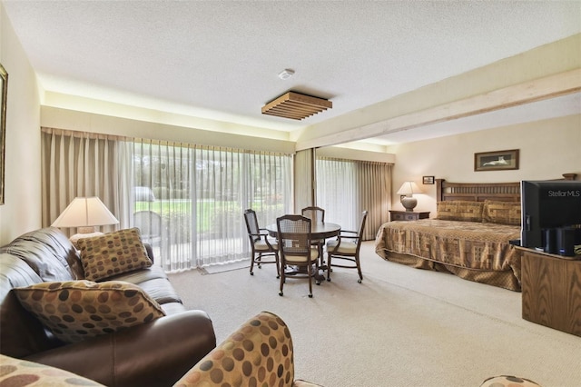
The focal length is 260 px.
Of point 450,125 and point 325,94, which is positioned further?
point 450,125

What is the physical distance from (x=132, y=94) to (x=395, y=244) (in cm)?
465

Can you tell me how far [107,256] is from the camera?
242 centimetres

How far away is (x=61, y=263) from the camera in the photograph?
1943 millimetres

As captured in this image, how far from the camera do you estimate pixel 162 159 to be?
4.15m

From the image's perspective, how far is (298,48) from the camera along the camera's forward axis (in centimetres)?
238

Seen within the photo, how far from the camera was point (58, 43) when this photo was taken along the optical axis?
2.28 m

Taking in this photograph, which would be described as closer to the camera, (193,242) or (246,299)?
(246,299)

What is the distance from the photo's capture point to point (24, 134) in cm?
246

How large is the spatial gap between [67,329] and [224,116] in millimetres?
3958

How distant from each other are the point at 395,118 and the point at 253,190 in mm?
2762

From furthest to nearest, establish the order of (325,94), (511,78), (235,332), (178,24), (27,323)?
(325,94)
(511,78)
(178,24)
(27,323)
(235,332)

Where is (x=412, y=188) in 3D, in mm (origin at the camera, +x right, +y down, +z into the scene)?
(2924, -120, 6320)

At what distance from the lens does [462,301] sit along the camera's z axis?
119 inches

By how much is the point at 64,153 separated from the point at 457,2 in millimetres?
4495

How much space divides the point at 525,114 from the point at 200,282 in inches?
225

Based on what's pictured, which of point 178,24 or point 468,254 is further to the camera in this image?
point 468,254

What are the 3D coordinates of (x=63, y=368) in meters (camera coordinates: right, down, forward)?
(-0.84, 0.65, 0.98)

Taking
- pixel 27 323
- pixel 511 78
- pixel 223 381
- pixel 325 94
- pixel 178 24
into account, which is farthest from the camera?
pixel 325 94

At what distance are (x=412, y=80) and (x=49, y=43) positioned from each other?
3.58m

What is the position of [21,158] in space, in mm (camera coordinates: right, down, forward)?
(-2446, -318, 2398)

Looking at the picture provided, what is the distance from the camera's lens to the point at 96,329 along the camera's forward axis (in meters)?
1.12

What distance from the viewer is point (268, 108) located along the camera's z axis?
3.72 meters
